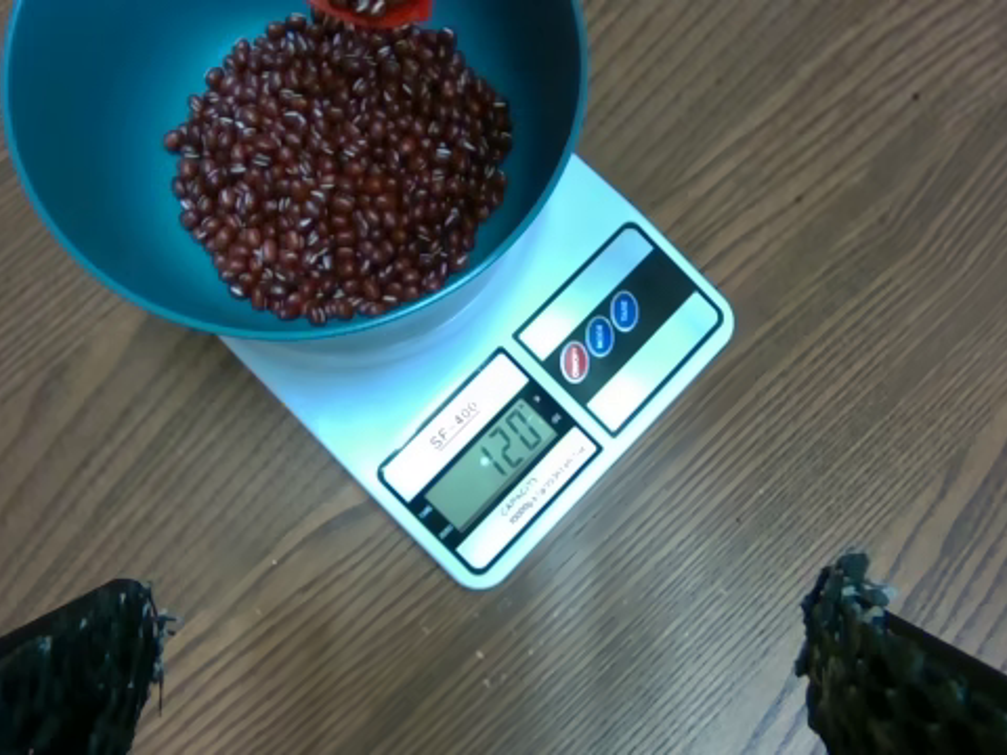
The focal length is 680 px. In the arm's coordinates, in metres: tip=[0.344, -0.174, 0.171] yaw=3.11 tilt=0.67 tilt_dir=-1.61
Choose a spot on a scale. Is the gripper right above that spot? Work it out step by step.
Scale: at (483, 401)
Spot straight below the gripper: (485, 560)
Offset right in the picture ≈ -0.002 m
Offset up in the picture ≈ 0.059 m
Picture right, in the arm's axes = (cos(yaw), sin(yaw)) = (cos(3.11), sin(3.11)) = (-1.000, 0.032)
Picture up, in the arm's axes = (-sin(yaw), cos(yaw)) = (-0.032, -1.000)
Move = offset right × picture right + offset up × picture up = -0.002 × (-1.000, 0.032) + 0.059 × (-0.032, -1.000) = (0.000, -0.059) m
New position = tip + move = (0.344, -0.174) + (0.000, -0.059) = (0.344, -0.233) m
Distance to move = √(0.000² + (-0.059)²) = 0.059 m
Lined up (within 0.02 m)? 0.059 ≥ 0.02, so no
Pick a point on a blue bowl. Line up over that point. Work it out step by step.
Blue bowl: at (105, 59)
Spot straight below the gripper: (485, 560)
Offset right in the picture ≈ -0.128 m
Offset up in the picture ≈ 0.164 m
Picture right, in the arm's axes = (cos(yaw), sin(yaw)) = (cos(3.11), sin(3.11)) = (-1.000, 0.032)
Picture up, in the arm's axes = (-sin(yaw), cos(yaw)) = (-0.032, -1.000)
Move = offset right × picture right + offset up × picture up = -0.128 × (-1.000, 0.032) + 0.164 × (-0.032, -1.000) = (0.123, -0.168) m
New position = tip + move = (0.344, -0.174) + (0.123, -0.168) = (0.467, -0.342) m
Distance to move = √(0.123² + (-0.168)²) = 0.208 m
Lined up before moving (within 0.02 m)? 0.208 ≥ 0.02, so no
